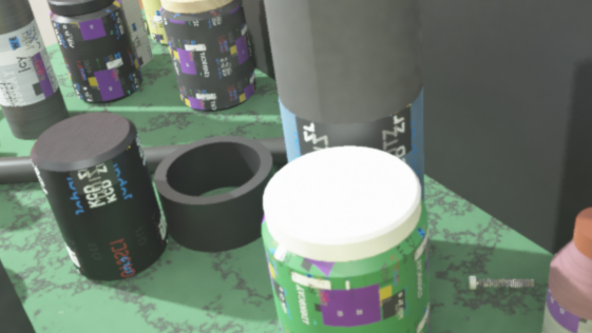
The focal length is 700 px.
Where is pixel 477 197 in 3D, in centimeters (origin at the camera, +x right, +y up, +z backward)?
(14.5, -2.5, -55.0)

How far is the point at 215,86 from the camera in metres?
0.711

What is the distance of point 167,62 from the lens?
2.774 feet

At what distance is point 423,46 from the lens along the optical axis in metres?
0.530

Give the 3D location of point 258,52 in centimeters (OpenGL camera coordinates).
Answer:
(-4.2, 12.9, -78.4)

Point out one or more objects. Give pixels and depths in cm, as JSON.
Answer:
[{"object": "bolt", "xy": [500, 282], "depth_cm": 47.6}, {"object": "jar", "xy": [350, 281], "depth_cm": 33.6}]

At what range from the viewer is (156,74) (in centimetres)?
82.3

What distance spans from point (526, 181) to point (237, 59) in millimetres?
332

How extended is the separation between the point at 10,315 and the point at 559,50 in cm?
37.3

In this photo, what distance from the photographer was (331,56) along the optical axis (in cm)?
36.5

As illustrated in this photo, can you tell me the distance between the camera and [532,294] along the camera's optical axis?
472mm

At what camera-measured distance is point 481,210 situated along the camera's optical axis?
21.72 inches

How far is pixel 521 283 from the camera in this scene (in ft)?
1.555
